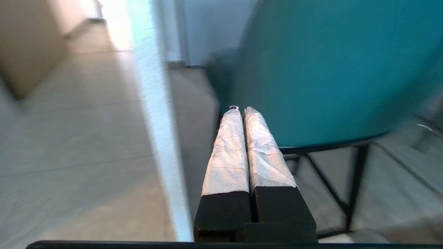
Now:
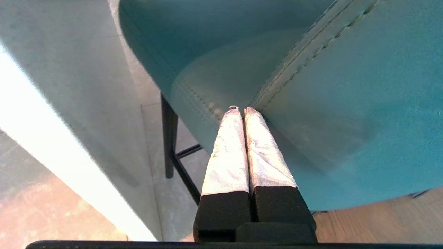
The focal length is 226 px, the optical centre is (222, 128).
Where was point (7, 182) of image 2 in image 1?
[92, 197]
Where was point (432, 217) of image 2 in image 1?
out of view
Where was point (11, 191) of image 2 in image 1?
[94, 204]
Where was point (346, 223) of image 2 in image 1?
out of view
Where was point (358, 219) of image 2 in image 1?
out of view
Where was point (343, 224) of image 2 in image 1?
out of view
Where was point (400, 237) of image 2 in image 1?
out of view
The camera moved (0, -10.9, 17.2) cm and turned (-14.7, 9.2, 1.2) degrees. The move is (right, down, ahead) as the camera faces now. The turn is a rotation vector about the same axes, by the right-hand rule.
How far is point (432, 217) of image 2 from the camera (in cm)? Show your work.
In image 1: out of view, so can't triangulate
Depth by eye ~ 80.6 cm
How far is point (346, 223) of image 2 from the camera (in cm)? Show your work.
In image 1: out of view, so can't triangulate
Depth by eye ~ 76.2 cm
